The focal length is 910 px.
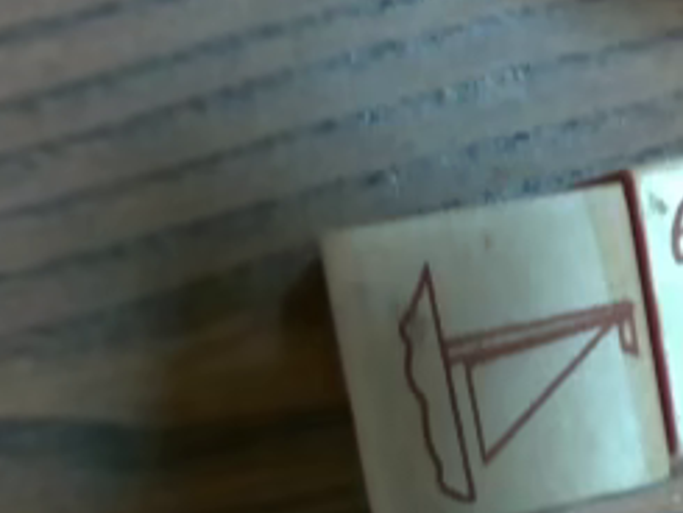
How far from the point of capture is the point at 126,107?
116 millimetres

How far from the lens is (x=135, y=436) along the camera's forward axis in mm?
115

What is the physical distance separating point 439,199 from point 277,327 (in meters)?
0.026

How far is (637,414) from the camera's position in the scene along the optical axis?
84 millimetres

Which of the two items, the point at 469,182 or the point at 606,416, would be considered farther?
the point at 469,182

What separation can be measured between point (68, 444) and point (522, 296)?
0.199 ft

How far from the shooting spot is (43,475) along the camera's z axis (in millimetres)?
115

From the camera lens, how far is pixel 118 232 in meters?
0.116

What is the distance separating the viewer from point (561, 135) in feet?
0.377

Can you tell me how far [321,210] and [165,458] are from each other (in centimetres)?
3.6

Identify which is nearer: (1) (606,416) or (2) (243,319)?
(1) (606,416)

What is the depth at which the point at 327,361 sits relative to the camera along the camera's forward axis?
115mm

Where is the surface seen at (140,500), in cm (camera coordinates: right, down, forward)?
(-2.4, 3.0, 11.5)

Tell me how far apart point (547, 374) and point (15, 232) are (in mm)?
66

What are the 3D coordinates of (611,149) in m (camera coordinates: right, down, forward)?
(0.035, -0.014, 0.115)

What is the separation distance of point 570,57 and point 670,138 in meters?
0.017

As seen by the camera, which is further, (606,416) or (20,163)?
(20,163)

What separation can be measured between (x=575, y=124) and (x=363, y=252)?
0.044 metres

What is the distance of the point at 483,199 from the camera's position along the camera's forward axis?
0.115 m

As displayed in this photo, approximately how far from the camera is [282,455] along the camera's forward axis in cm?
11.5

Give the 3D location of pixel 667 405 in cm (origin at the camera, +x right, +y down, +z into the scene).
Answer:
(3.2, 1.5, 8.4)
